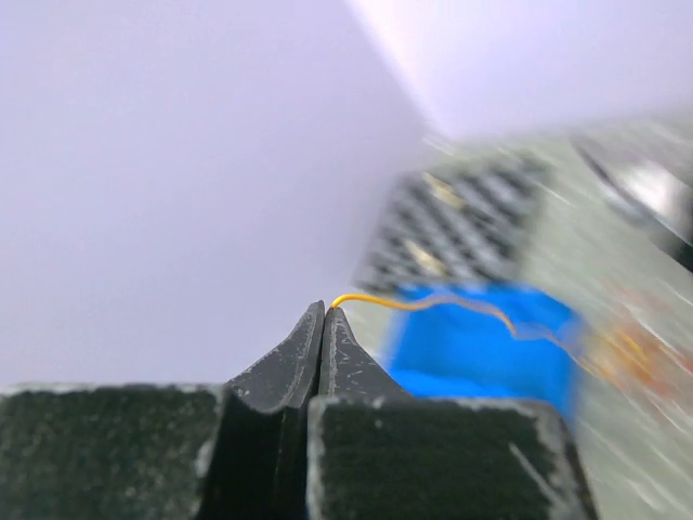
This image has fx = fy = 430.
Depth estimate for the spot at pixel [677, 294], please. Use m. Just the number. 0.553
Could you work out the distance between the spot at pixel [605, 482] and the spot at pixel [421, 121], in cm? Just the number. 82.1
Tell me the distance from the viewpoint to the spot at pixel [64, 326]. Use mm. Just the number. 600
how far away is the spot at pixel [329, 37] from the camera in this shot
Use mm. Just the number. 834
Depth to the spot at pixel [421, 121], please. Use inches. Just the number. 40.7
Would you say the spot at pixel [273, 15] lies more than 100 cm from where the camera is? no
